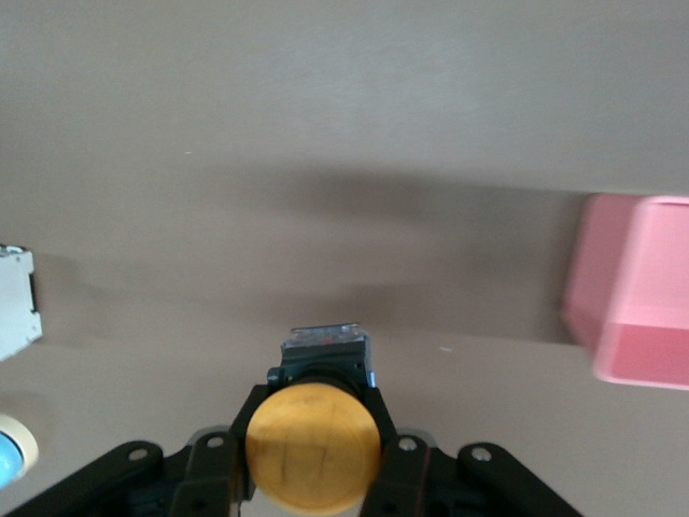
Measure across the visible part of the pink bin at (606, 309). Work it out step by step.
Actual span: about 10.7 cm
Edge pixels: (626, 196), (626, 382)
Span in pixels = 382 - 196 = 186 px
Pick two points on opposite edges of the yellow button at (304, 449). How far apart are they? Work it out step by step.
Actual span: about 3.9 cm
Edge pixels: (245, 449), (379, 449)
Span in pixels = 379 - 245 = 134 px
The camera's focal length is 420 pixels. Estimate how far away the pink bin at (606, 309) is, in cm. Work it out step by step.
Depth = focal length * actual span / span in pixels = 420 * 10.7 / 186 = 24.2 cm
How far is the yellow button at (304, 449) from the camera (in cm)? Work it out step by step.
Depth = focal length * actual span / span in pixels = 420 * 3.9 / 134 = 12.2 cm
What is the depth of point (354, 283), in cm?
30.7
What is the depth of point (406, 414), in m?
0.336
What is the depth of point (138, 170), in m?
0.295
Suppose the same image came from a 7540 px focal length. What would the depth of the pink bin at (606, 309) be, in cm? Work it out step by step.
Depth = focal length * actual span / span in pixels = 7540 * 10.7 / 186 = 433.8 cm
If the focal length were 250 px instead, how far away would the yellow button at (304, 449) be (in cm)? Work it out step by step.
Depth = focal length * actual span / span in pixels = 250 * 3.9 / 134 = 7.3 cm
